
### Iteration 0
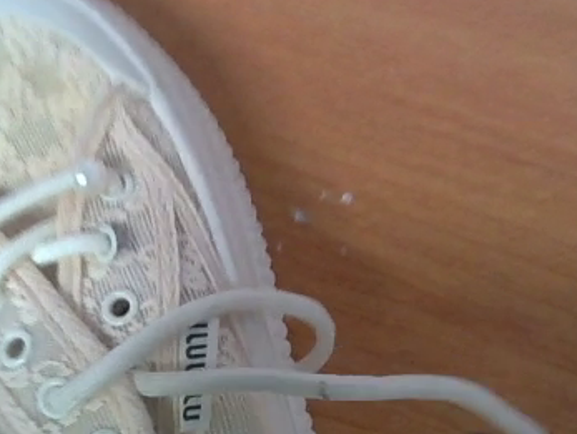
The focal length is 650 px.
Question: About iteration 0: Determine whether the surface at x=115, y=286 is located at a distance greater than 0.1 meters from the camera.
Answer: Yes


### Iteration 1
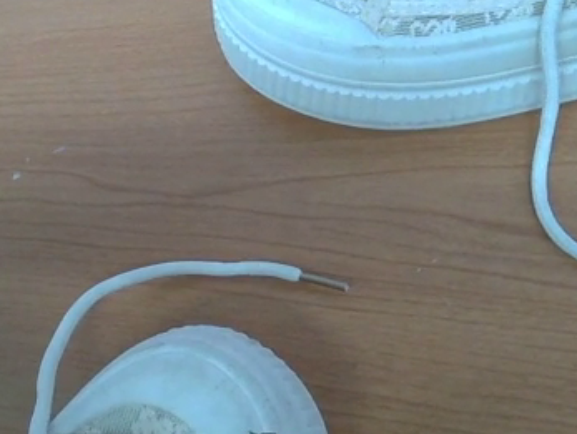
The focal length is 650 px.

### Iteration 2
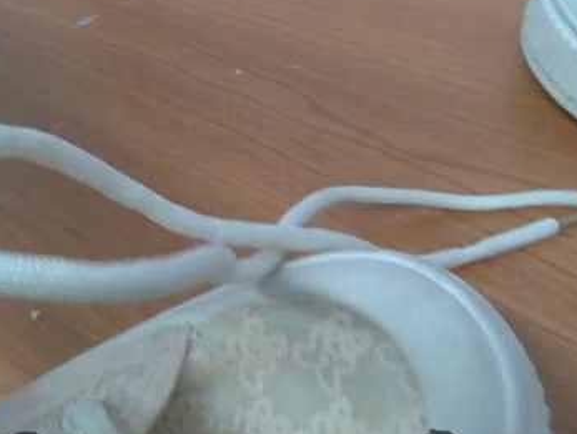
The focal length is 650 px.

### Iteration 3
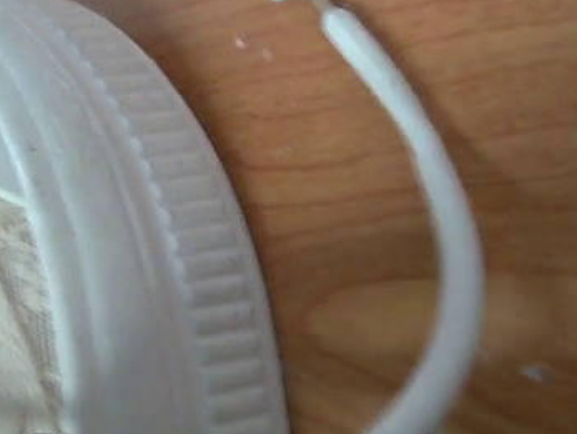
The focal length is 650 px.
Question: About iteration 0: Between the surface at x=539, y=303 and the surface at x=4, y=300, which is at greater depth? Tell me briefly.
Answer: It's the surface at x=539, y=303.


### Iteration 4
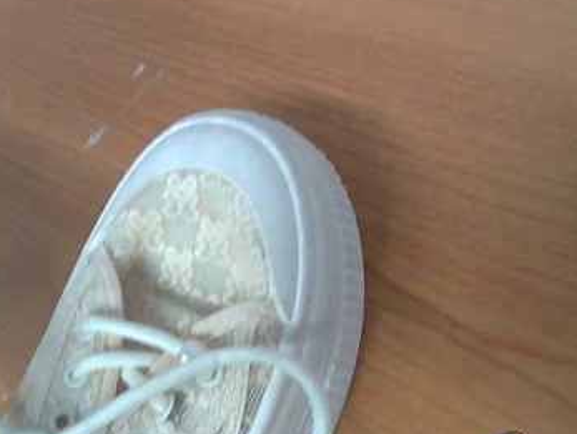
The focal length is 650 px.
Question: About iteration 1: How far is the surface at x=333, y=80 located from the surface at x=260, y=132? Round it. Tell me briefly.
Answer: Just about 0.05 meters.

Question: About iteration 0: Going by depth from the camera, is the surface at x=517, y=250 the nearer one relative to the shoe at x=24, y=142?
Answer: No

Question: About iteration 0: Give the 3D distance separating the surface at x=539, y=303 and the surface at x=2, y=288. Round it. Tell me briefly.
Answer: Somewhere around 0.15 meters.

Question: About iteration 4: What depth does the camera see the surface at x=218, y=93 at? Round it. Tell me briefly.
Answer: Estimated at 0.29 meters.

